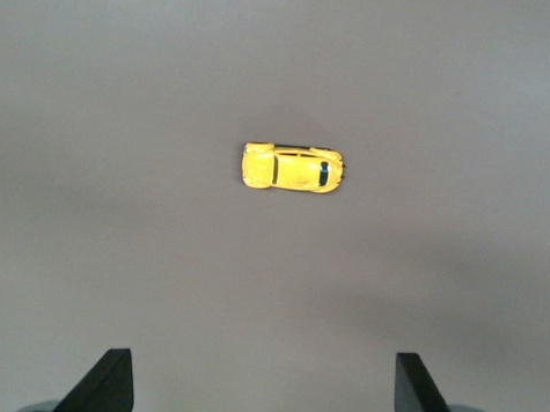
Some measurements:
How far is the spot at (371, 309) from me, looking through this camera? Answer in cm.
52.5 centimetres.
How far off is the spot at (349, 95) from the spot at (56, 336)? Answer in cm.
46.5 centimetres.
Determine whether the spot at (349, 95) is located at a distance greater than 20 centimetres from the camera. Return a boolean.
True
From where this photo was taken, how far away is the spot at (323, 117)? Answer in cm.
47.7 centimetres.
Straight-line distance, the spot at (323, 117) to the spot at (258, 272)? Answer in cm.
19.3 centimetres.
